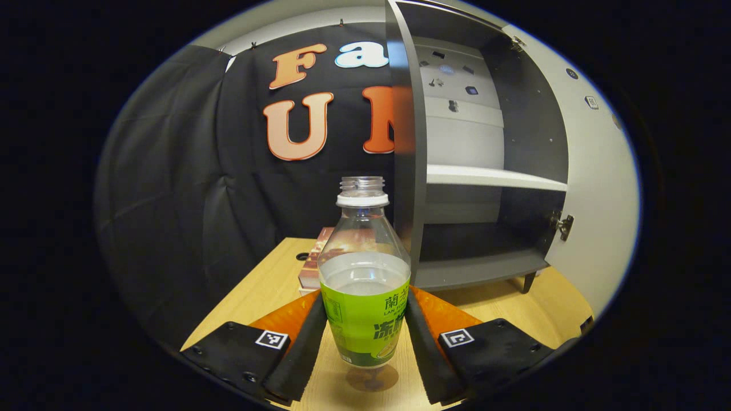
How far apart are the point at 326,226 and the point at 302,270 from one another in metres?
0.432

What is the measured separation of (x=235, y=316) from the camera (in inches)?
10.74

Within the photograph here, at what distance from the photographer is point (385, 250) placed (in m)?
0.111

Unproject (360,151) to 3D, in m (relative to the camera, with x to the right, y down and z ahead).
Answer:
(-0.015, -0.236, 0.645)

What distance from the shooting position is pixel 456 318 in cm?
8.0

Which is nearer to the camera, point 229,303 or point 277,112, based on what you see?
point 229,303

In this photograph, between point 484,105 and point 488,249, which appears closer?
point 488,249

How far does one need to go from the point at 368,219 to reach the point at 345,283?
0.048 metres

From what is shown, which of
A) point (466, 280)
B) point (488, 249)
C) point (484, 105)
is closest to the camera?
point (466, 280)

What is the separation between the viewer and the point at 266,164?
69.0 cm

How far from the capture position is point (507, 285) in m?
0.346

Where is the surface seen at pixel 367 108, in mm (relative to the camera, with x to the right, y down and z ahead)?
(13, -425, 592)

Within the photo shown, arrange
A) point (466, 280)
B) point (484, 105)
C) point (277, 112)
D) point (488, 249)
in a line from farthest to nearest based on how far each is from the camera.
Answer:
point (277, 112)
point (484, 105)
point (488, 249)
point (466, 280)

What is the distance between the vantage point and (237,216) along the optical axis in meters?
0.703

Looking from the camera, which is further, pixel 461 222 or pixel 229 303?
pixel 461 222

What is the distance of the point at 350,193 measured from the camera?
11.8 centimetres

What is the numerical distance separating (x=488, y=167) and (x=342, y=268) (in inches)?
22.94

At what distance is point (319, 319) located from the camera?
0.101 m

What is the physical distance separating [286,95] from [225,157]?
0.418m

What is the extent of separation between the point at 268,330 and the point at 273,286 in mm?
419

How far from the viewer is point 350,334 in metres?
0.104

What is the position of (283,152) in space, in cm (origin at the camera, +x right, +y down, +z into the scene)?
(-32.9, -25.5, 66.4)

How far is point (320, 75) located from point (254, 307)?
37.01 inches
